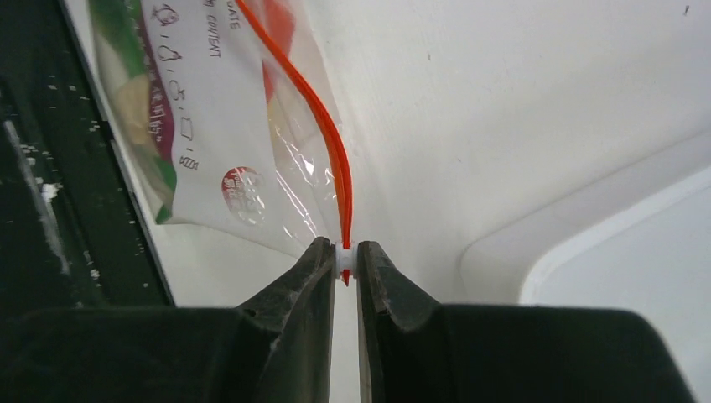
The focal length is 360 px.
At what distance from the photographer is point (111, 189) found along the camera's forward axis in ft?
1.031

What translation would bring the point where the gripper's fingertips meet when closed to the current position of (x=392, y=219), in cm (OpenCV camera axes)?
(4.2, 0.1, 21.2)

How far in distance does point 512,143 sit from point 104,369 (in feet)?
1.332

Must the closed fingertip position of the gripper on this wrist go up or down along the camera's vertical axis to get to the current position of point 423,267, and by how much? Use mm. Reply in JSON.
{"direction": "down", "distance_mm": 51}

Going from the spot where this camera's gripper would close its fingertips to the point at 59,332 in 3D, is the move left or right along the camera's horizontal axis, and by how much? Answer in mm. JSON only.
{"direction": "left", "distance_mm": 23}

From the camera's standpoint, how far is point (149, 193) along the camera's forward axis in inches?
12.64

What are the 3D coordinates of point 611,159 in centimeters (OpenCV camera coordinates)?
(29.2, -4.5, 40.4)

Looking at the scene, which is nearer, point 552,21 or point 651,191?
point 651,191

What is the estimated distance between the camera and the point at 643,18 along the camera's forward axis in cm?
40.3

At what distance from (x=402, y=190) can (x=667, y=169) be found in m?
0.231

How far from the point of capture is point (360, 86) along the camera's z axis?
349 millimetres

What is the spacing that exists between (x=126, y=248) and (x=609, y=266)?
19.81 inches

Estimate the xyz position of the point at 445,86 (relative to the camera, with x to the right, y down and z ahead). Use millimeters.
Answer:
(94, -114, 365)

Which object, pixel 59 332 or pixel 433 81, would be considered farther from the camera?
pixel 433 81

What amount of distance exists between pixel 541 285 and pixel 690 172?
0.147 metres

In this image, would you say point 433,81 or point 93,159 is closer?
point 93,159

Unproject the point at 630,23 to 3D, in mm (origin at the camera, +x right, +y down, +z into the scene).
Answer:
(311, -197, 400)

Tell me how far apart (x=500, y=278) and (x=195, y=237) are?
10.35 inches

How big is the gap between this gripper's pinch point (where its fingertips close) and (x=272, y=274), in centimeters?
21.4

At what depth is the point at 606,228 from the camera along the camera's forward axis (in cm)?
23.8

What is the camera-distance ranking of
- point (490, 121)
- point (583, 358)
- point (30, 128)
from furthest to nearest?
point (490, 121), point (30, 128), point (583, 358)

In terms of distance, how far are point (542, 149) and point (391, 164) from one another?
6.64 inches

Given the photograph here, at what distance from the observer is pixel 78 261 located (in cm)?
31.0

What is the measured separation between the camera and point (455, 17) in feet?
1.192

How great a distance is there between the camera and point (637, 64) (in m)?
0.404

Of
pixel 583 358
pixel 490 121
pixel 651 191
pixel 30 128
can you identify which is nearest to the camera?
pixel 583 358

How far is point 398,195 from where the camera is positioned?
1.185ft
